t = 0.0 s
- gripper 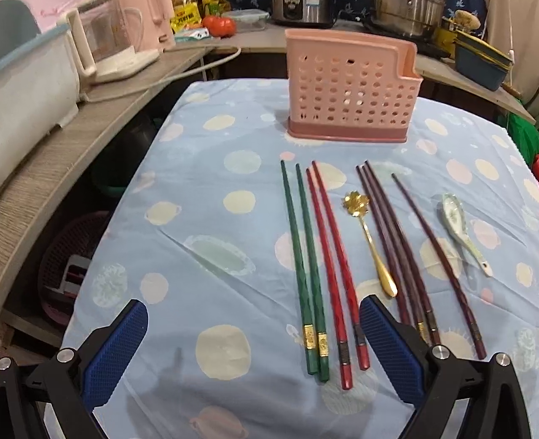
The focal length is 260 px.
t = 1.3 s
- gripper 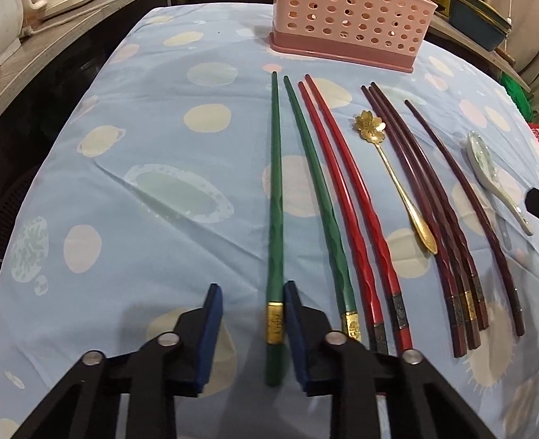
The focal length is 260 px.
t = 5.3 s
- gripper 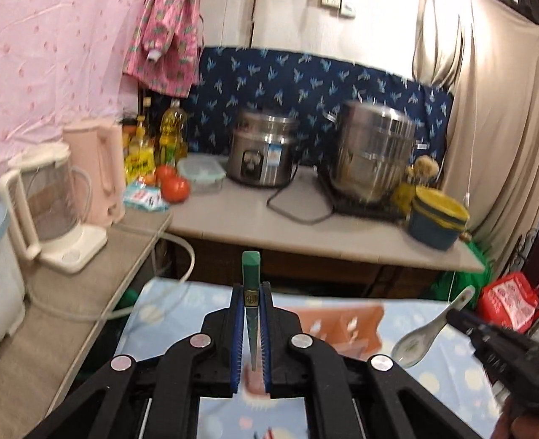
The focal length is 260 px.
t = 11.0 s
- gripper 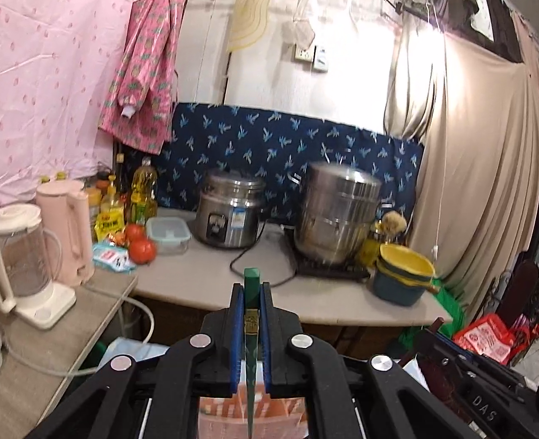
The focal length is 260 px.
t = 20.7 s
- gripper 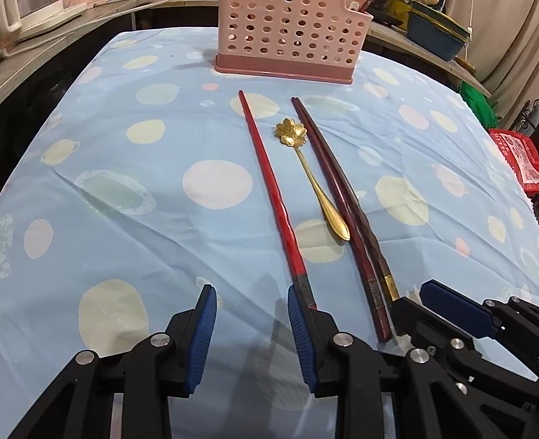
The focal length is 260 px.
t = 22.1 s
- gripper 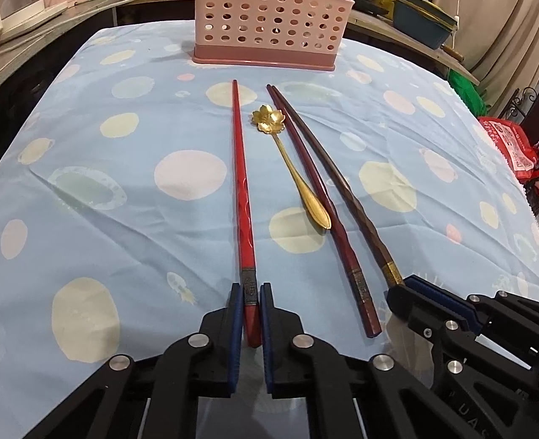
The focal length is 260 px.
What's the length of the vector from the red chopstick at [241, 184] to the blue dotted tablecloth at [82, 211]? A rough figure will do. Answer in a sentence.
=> The actual distance between the red chopstick at [241, 184] and the blue dotted tablecloth at [82, 211] is close to 11 cm.
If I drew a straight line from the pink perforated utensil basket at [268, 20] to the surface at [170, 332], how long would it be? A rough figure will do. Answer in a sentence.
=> In the real scene, the pink perforated utensil basket at [268, 20] and the surface at [170, 332] are separated by 30 cm, point to point.
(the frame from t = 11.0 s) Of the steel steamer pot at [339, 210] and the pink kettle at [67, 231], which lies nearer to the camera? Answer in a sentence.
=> Depth-wise, of the steel steamer pot at [339, 210] and the pink kettle at [67, 231], the nearer is the pink kettle.
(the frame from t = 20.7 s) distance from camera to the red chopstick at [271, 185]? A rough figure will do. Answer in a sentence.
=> The distance from the camera to the red chopstick at [271, 185] is 18 cm.
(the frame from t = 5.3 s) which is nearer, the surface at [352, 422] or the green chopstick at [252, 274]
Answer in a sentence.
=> Between the surface at [352, 422] and the green chopstick at [252, 274], the one that comes first in depth is the surface at [352, 422].
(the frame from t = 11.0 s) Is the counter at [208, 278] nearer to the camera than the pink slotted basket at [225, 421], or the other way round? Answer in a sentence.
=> Depth-wise, of the pink slotted basket at [225, 421] and the counter at [208, 278], the nearer is the pink slotted basket.
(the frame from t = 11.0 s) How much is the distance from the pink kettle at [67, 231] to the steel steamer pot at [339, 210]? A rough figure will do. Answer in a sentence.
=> As the crow flies, the pink kettle at [67, 231] to the steel steamer pot at [339, 210] is 76 cm.
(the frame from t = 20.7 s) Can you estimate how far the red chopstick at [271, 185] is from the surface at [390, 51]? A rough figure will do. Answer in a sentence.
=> In the real scene, the surface at [390, 51] and the red chopstick at [271, 185] are separated by 78 cm, point to point.
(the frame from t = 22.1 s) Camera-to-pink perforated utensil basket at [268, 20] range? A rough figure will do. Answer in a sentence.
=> The camera sees the pink perforated utensil basket at [268, 20] at a depth of 23 cm.
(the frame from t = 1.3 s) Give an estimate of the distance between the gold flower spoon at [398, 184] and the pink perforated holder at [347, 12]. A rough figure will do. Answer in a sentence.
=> The vector from the gold flower spoon at [398, 184] to the pink perforated holder at [347, 12] has a length of 20 cm.
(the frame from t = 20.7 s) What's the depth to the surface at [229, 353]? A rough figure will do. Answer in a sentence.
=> Seen from the camera, the surface at [229, 353] lies at a depth of 12 cm.
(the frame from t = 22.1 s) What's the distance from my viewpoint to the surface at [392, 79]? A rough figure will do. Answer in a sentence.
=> From where the picture was taken, the surface at [392, 79] is about 33 cm away.
